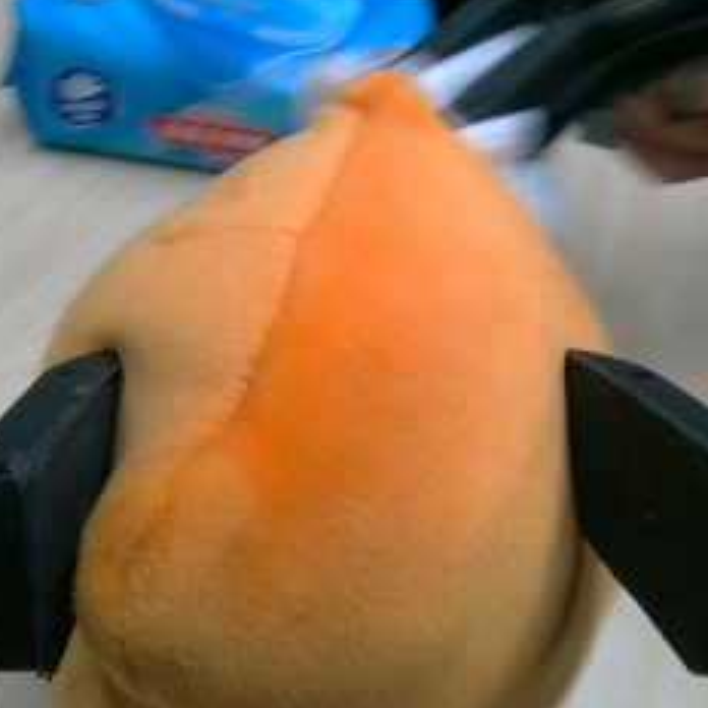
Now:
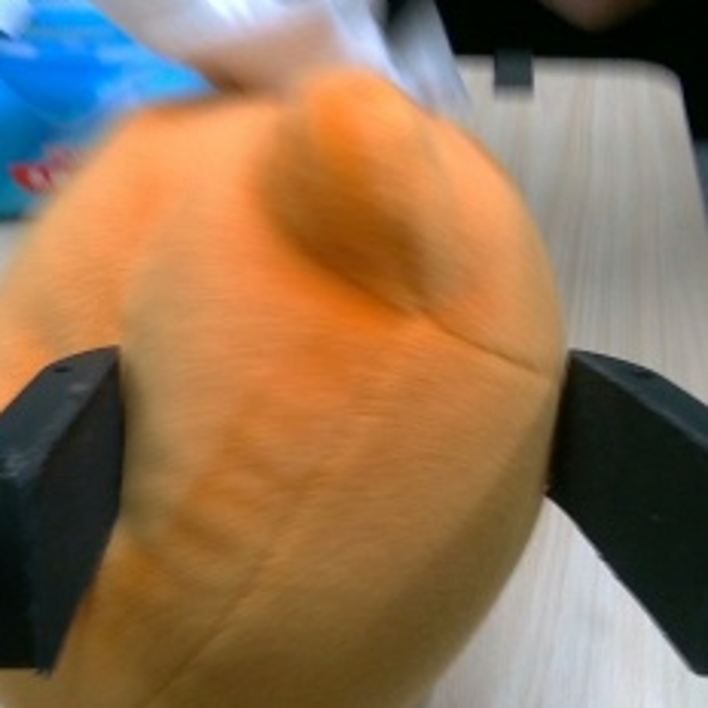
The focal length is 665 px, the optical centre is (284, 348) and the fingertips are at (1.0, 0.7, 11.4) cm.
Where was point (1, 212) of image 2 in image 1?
[125, 153]
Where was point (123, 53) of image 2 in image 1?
[280, 33]
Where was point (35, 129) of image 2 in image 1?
[183, 88]
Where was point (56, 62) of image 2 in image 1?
[217, 27]
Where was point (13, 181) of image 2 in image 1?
[146, 128]
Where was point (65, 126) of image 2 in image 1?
[212, 88]
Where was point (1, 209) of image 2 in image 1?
[126, 150]
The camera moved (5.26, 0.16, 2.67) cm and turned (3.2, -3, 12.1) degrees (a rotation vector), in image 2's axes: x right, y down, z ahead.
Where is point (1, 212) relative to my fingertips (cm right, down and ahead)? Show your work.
In image 1: (125, 153)
Lens distortion: small
Corrected for the turn = (125, 153) rotated by (-3.2, 3, -12.1) degrees = (131, 227)
Shift in x = 131 - 1 = 130 px
Pixels from centre = 131 - 284 = -153 px
Depth = (focal length · move right - pixels from centre · move ahead) / shift = (665 · 5.26 - (-153) · 2.67) / 130 = (3497.9 - (-408.51)) / 130 = 3906.41 / 130 = 30.0 cm
Right of the camera = (x - centre x) · depth / focal length = (1 - 284) · 30.0 / 665 = -12.8 cm
Down from the camera = (y - centre y) · depth / focal length = (212 - 348) · 30.0 / 665 = -6.1 cm
Offset = (right, down, depth) - fingertips = (-12.8, -6.1, 30.0) - (1.0, 0.7, 11.4) = (-13.8, -6.8, 18.6) cm
Would closing now pinch that exact spot? no
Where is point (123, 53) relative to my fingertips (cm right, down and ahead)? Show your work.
In image 1: (280, 33)
Lens distortion: small
Corrected for the turn = (280, 33) rotated by (-3.2, 3, -12.1) degrees = (254, 81)
Shift in x = 254 - 123 = 131 px
Pixels from centre = 254 - 284 = -30 px
Depth = (focal length · move right - pixels from centre · move ahead) / shift = (665 · 5.26 - (-30) · 2.67) / 131 = (3497.9 - (-80.1)) / 131 = 3578 / 131 = 27.3 cm
Right of the camera = (x - centre x) · depth / focal length = (123 - 284) · 27.3 / 665 = -6.6 cm
Down from the camera = (y - centre y) · depth / focal length = (53 - 348) · 27.3 / 665 = -12.1 cm
Offset = (right, down, depth) - fingertips = (-6.6, -12.1, 27.3) - (1.0, 0.7, 11.4) = (-7.6, -12.8, 15.9) cm
Would closing now pinch that exact spot? no
